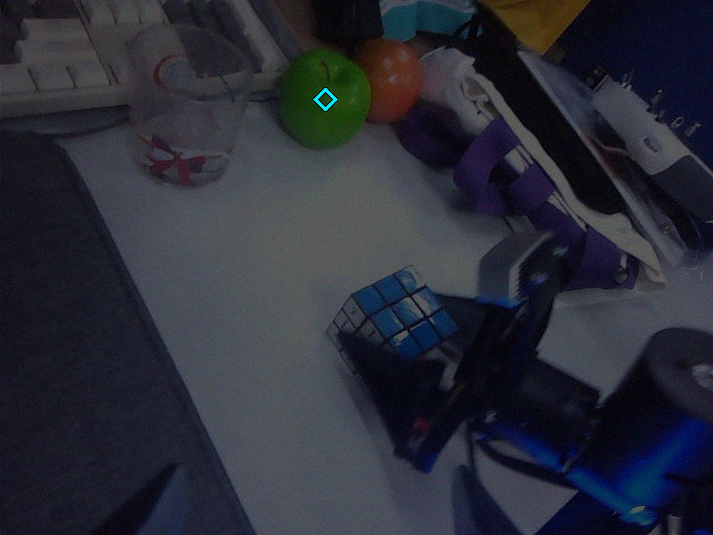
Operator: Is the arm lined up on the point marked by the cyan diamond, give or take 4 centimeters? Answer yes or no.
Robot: yes
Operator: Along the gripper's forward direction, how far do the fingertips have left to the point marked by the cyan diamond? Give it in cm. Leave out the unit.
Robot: 37.0
